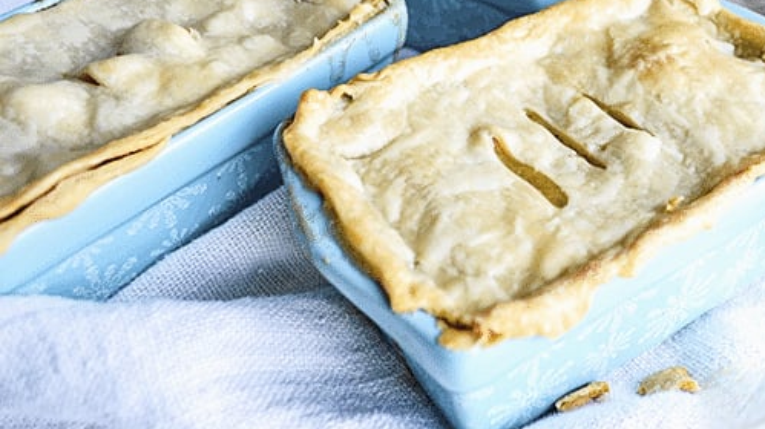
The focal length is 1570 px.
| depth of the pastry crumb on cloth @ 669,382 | 42 centimetres |
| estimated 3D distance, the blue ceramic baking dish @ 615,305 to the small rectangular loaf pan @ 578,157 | 5 centimetres |
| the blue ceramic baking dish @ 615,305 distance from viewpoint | 38 centimetres |
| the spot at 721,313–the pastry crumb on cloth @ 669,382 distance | 3 centimetres |
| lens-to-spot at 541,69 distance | 45 centimetres |
